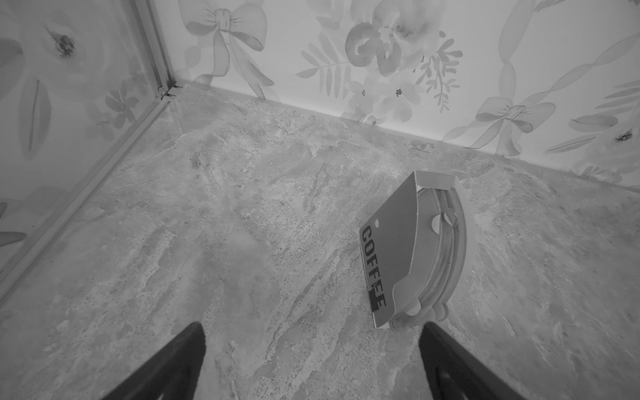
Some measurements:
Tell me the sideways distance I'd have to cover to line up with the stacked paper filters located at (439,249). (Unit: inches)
right by 5.1
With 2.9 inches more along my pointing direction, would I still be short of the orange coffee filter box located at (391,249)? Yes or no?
Yes
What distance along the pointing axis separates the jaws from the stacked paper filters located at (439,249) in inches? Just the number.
4.7
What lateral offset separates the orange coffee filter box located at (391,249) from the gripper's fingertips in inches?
right by 3.2
